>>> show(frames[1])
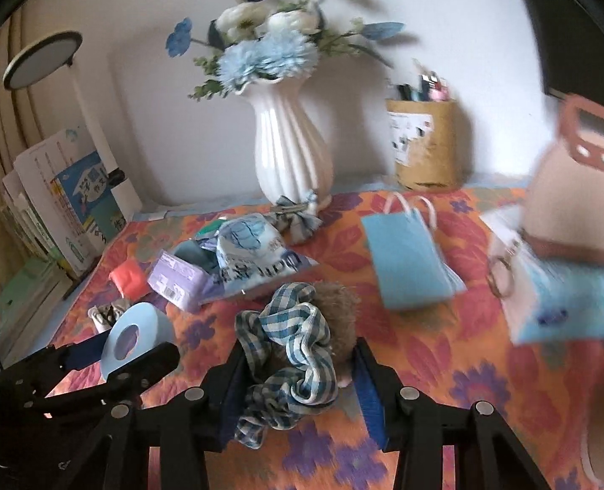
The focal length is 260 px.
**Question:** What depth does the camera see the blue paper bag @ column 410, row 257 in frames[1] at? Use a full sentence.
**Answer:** The distance between the camera and the blue paper bag @ column 410, row 257 in frames[1] comes out to 180 mm.

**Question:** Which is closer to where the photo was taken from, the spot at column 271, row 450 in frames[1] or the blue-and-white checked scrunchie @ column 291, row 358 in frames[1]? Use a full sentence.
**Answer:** Looking at the spot at column 271, row 450 in frames[1] and the blue-and-white checked scrunchie @ column 291, row 358 in frames[1], what sits nearer the lens is the blue-and-white checked scrunchie @ column 291, row 358 in frames[1].

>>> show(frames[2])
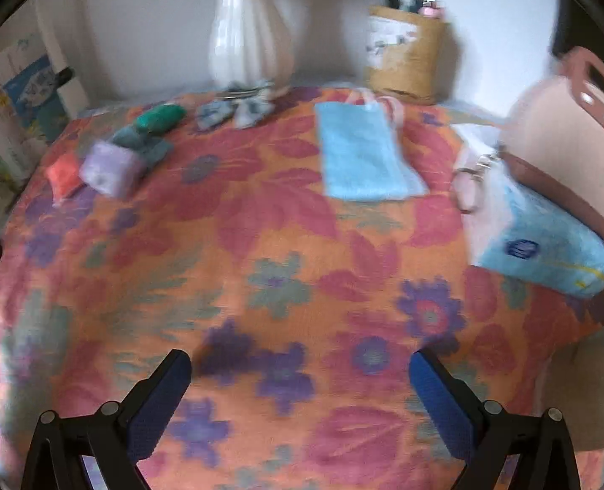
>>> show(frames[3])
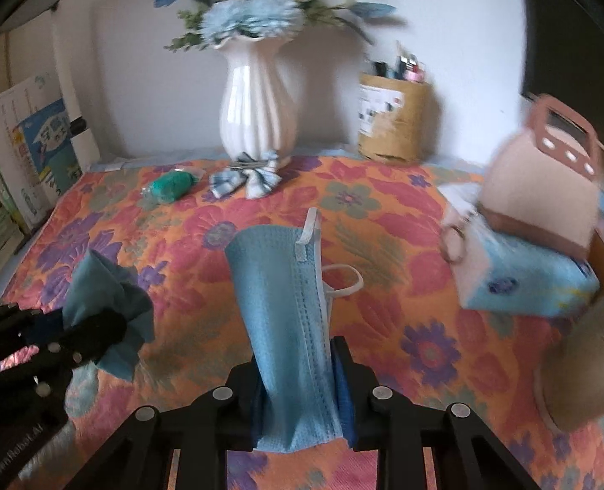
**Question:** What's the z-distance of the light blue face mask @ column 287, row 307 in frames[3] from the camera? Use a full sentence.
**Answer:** The light blue face mask @ column 287, row 307 in frames[3] is at a depth of 87 mm.

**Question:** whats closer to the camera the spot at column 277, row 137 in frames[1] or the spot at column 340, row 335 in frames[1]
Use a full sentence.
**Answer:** When the spot at column 277, row 137 in frames[1] and the spot at column 340, row 335 in frames[1] are compared by distance to the camera, the closer is the spot at column 340, row 335 in frames[1].

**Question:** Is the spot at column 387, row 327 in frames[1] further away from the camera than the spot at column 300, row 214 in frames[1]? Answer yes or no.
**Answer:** No.

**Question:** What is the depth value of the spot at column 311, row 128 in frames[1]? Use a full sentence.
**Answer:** Looking through the camera, the spot at column 311, row 128 in frames[1] is about 280 mm away.

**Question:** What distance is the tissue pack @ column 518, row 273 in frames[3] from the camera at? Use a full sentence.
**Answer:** From the lens, the tissue pack @ column 518, row 273 in frames[3] is about 122 mm away.

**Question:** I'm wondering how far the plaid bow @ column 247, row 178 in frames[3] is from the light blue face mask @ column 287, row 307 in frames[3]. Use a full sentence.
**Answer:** Measured point to point, the light blue face mask @ column 287, row 307 in frames[3] and the plaid bow @ column 247, row 178 in frames[3] are 226 mm apart.

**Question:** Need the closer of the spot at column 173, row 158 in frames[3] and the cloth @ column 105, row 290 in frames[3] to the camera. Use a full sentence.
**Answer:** Looking at the spot at column 173, row 158 in frames[3] and the cloth @ column 105, row 290 in frames[3], the camera sits closer to the cloth @ column 105, row 290 in frames[3].

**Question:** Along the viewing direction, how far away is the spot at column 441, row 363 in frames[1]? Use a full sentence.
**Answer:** Measured from the camera, the spot at column 441, row 363 in frames[1] is 130 mm away.

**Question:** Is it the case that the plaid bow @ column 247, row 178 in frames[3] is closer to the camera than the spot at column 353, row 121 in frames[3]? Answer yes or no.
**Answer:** Yes.

